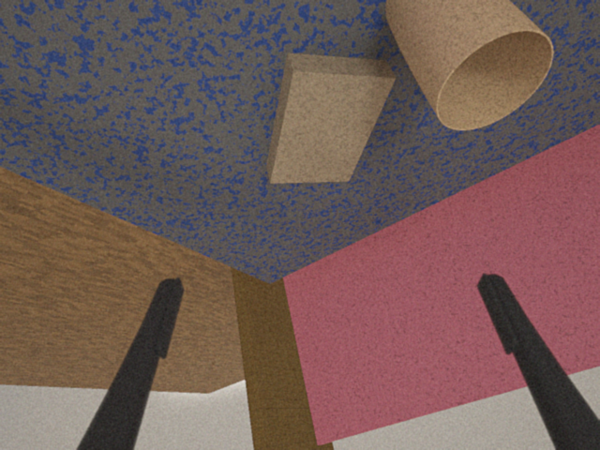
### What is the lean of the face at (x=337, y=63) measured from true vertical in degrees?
0

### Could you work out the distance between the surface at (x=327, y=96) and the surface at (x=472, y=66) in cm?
15.5

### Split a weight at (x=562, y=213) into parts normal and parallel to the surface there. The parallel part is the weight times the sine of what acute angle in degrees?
90

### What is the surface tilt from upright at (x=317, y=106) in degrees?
90

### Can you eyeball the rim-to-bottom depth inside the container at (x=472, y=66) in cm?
14.8

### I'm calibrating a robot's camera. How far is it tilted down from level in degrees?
33

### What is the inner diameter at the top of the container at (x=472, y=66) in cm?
9.5

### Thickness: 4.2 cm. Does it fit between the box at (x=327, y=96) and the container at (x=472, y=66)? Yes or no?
No.

